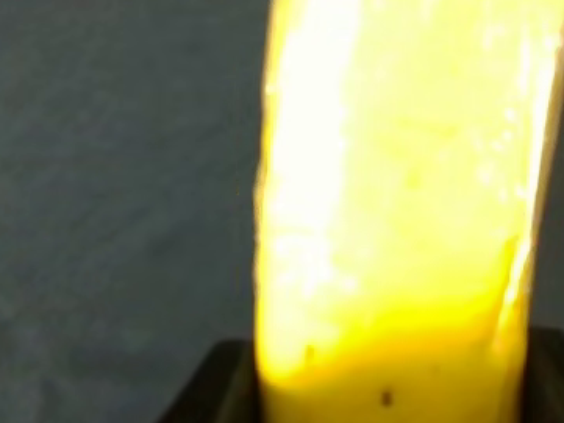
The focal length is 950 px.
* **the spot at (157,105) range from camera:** 296 mm
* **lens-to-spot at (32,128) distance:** 305 mm
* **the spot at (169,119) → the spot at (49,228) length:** 54 mm
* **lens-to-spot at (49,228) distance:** 312 mm
